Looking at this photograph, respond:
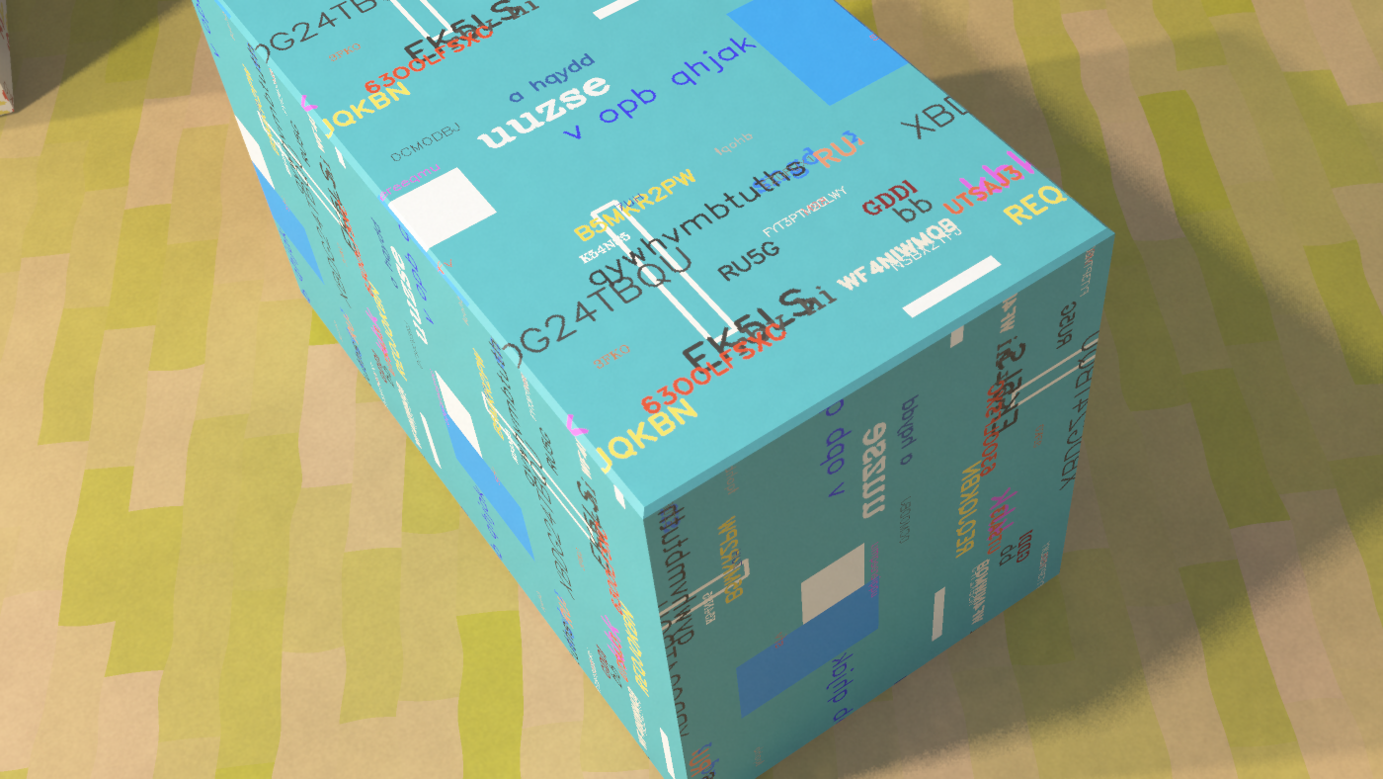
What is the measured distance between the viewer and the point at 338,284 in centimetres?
29.2

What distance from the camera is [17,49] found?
38.3cm

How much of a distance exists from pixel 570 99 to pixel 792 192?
36mm

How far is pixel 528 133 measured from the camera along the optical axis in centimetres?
23.8

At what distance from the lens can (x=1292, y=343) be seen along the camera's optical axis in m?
0.308

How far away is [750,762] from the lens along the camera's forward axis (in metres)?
0.259

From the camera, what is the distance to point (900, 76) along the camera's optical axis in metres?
0.239

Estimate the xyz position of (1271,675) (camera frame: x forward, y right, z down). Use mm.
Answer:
(269, 88, 43)

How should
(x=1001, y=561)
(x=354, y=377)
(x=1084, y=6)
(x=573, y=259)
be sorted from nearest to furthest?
(x=573, y=259) → (x=1001, y=561) → (x=354, y=377) → (x=1084, y=6)

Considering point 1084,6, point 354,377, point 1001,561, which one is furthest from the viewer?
point 1084,6

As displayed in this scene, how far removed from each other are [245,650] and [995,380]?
132mm

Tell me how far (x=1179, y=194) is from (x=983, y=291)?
131 millimetres

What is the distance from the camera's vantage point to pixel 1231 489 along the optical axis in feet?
0.952

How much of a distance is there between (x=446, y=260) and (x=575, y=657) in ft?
0.262

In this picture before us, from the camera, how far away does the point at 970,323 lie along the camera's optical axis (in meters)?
0.214

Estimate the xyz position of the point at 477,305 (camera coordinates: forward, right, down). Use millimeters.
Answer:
(219, -26, -10)

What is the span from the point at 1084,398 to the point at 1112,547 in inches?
1.89

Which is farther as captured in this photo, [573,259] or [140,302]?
[140,302]

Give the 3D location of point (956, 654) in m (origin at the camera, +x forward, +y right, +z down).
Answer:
(0.275, 0.041, 0.041)

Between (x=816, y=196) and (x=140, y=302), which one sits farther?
(x=140, y=302)

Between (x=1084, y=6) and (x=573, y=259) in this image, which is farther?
(x=1084, y=6)

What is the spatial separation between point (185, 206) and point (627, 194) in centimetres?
15.1

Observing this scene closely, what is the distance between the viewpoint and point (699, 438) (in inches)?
8.04
